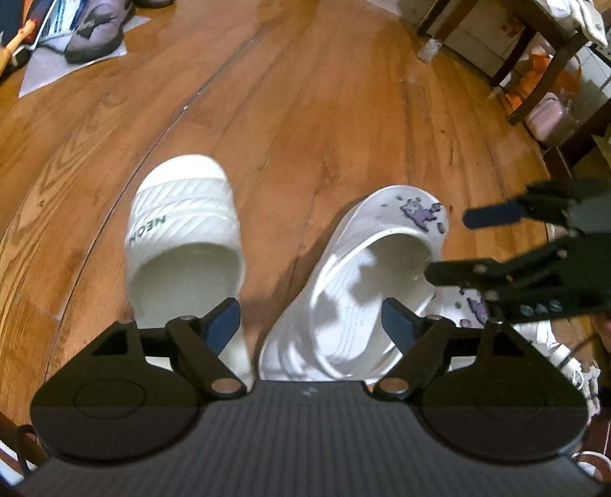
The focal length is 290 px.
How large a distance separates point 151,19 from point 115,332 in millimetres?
681

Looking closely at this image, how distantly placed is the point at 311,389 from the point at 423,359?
3.2cm

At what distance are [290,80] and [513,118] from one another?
874mm

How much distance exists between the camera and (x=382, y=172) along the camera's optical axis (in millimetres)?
401

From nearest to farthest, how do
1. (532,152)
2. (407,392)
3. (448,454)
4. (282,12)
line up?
(448,454) < (407,392) < (282,12) < (532,152)

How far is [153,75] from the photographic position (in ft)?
1.126

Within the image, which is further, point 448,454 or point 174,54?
point 174,54

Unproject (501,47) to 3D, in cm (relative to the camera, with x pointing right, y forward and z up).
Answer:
(85.0, 82.8, 85.4)

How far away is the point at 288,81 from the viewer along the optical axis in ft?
1.399

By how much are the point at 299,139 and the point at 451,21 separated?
77.7 centimetres

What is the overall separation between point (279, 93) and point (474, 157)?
0.437 metres

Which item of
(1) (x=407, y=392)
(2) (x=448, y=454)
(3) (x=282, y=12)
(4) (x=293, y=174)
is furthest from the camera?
(3) (x=282, y=12)

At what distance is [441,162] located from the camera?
0.473 meters

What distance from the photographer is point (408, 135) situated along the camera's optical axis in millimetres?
471

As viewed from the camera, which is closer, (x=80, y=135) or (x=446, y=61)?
(x=80, y=135)

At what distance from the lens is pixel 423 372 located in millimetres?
65

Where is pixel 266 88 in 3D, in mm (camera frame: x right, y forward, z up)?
(-68, 400, 238)

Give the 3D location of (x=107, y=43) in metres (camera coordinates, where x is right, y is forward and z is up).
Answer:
(-0.355, 0.311, 0.346)

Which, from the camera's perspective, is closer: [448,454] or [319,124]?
[448,454]

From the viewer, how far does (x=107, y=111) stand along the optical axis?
291 mm

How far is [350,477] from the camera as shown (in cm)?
3.6

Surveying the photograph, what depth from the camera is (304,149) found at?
1.205 ft
